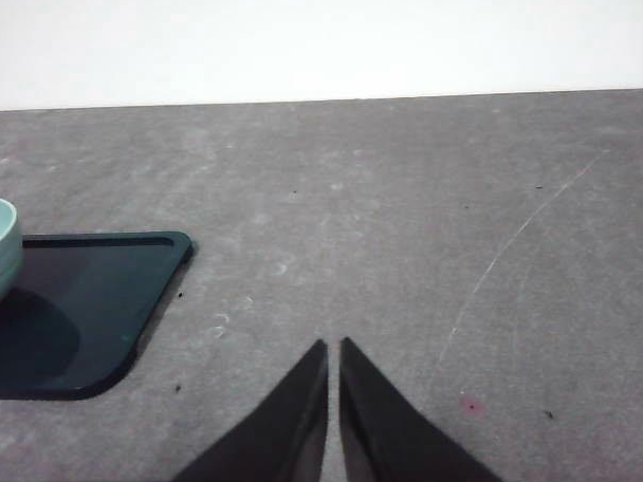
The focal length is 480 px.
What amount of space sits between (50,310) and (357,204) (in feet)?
0.82

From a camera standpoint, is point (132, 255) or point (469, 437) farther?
point (132, 255)

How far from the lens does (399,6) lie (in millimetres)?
611

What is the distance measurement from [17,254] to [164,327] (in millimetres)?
111

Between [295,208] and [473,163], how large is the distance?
0.624 ft

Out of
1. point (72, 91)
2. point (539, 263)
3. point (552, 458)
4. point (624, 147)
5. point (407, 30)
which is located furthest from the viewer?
point (72, 91)

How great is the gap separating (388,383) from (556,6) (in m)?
0.65

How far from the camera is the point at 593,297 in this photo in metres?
0.30

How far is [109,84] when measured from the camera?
70.9cm

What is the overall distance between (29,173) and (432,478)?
58.7cm

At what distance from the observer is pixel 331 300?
0.32 m

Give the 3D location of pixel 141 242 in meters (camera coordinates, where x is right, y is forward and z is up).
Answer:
(-0.146, 0.390, -0.001)

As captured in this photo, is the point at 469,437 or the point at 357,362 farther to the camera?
the point at 469,437

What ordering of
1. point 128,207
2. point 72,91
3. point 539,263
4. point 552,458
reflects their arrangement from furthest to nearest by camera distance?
point 72,91, point 128,207, point 539,263, point 552,458

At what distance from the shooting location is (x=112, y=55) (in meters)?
0.69

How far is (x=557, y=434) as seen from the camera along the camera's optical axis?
8.82 inches

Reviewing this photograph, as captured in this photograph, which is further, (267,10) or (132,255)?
(267,10)

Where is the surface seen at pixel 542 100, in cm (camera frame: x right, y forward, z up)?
(28.6, 61.6, 18.2)

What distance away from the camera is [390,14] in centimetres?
61.7

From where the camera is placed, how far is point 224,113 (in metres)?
0.66

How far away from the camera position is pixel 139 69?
0.69 m

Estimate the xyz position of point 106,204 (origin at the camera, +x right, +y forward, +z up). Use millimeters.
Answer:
(-205, 462, 35)

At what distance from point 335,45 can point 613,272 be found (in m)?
0.47
